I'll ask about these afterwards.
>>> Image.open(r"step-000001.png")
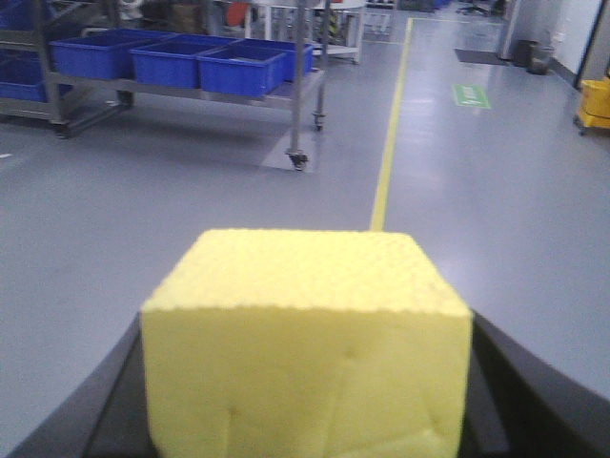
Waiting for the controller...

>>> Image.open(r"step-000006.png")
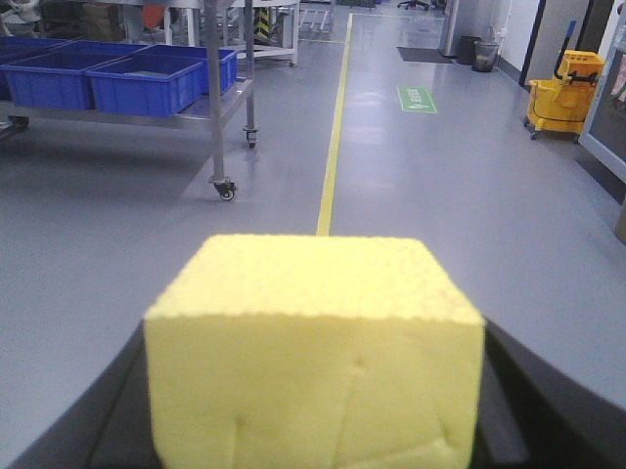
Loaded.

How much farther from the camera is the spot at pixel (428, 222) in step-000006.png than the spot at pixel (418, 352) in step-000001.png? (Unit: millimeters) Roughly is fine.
2045 mm
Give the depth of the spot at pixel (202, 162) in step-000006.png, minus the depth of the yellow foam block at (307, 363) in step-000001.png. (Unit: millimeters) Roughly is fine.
2491 mm
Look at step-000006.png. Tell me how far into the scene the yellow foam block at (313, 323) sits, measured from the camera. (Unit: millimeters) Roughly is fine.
72 mm
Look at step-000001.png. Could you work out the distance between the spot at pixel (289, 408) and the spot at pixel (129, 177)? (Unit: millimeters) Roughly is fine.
2502 mm
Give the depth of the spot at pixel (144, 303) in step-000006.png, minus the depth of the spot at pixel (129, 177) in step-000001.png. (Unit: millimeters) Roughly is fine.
-831 mm
